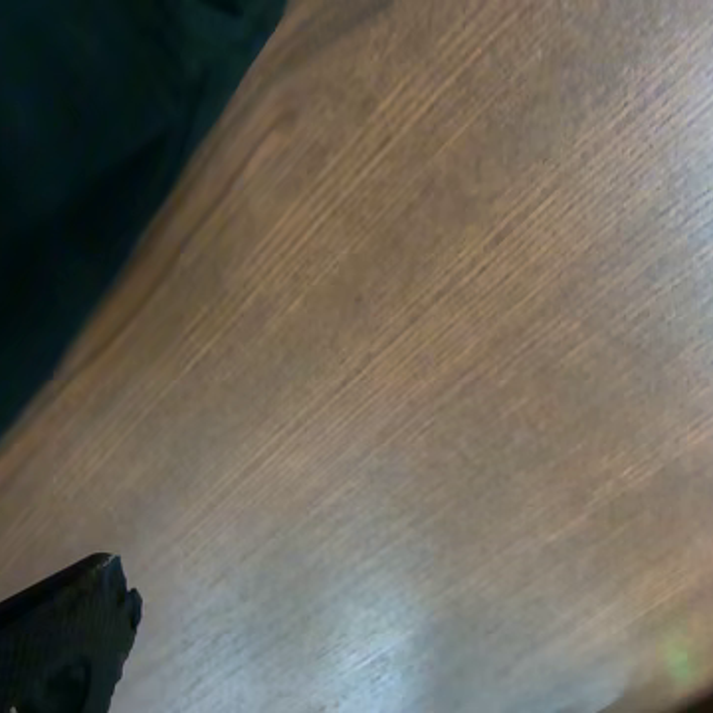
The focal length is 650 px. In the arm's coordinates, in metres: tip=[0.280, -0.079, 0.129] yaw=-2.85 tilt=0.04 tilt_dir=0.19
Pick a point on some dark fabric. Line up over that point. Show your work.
Dark fabric: pixel (8, 117)
Where the gripper would land: (448, 288)
Error right in the picture ~ -0.139 m
Error up in the picture ~ 0.055 m
Picture right, in the arm's axes = (cos(yaw), sin(yaw)) = (cos(-2.85), sin(-2.85)) = (-0.958, -0.287)
Picture up, in the arm's axes = (-sin(yaw), cos(yaw)) = (0.287, -0.958)
Move = error right * picture right + error up * picture up = -0.139 * (-0.958, -0.287) + 0.055 * (0.287, -0.958) = (0.149, -0.013) m
New position = tip + move = (0.280, -0.079) + (0.149, -0.013) = (0.429, -0.092) m
Distance to move = sqrt(0.149**2 + (-0.013)**2) = 0.150 m
Lined up before the move (within 0.02 m)? 0.150 >= 0.02, so no
